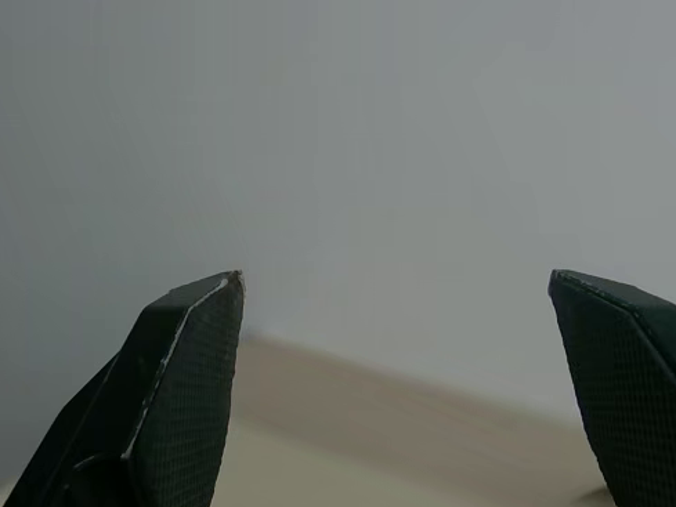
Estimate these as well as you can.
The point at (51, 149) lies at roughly 75.6 centimeters from the camera.
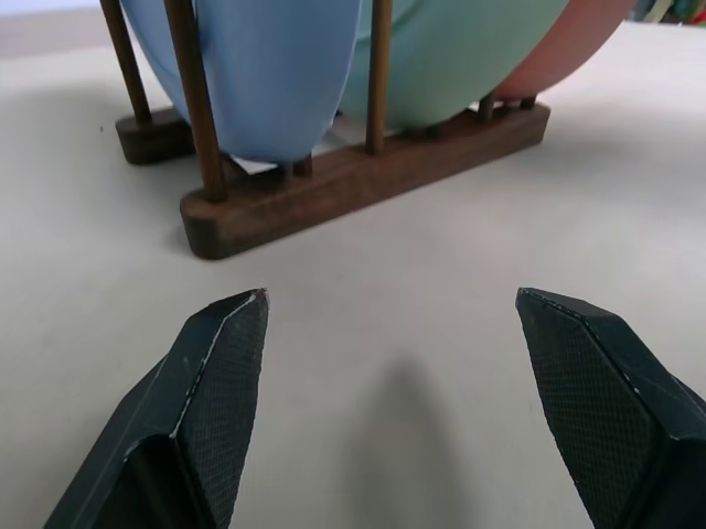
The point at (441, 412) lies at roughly 11.6 centimeters from the camera.
